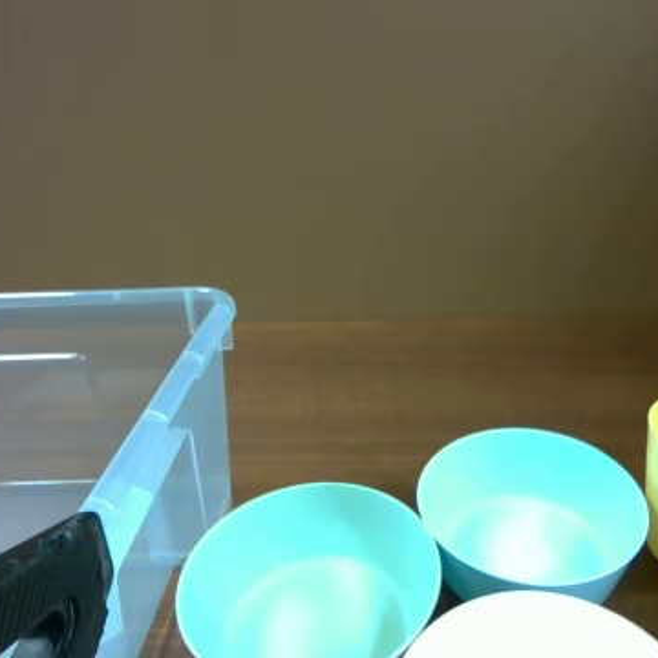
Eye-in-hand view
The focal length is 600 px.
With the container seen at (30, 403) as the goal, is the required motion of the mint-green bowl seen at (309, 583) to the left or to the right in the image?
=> left
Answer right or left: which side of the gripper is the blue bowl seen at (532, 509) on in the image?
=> right
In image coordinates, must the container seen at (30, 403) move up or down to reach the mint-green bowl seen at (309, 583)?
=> down
